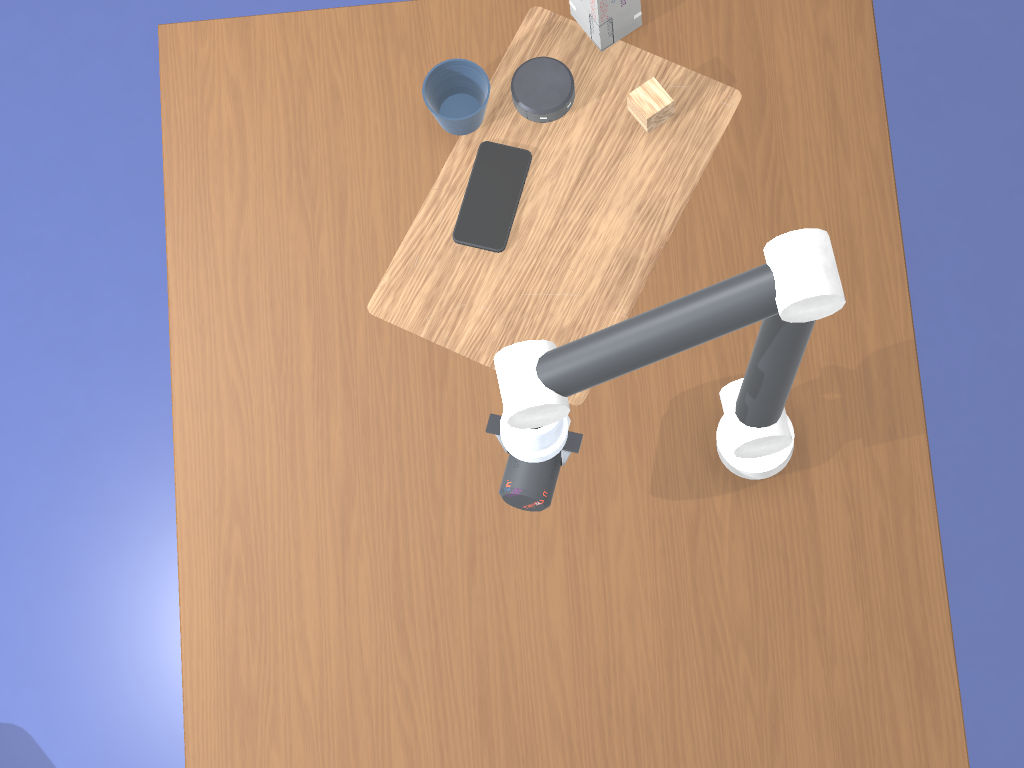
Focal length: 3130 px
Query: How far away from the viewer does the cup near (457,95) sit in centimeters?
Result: 421 cm
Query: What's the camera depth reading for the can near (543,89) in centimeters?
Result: 417 cm
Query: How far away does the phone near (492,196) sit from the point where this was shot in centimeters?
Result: 415 cm
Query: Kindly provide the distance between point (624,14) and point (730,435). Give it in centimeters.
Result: 63 cm
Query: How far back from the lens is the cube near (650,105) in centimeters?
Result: 414 cm
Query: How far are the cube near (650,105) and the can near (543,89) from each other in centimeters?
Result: 15 cm
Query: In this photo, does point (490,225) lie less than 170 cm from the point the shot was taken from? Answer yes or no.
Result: no
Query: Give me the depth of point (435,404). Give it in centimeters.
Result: 406 cm
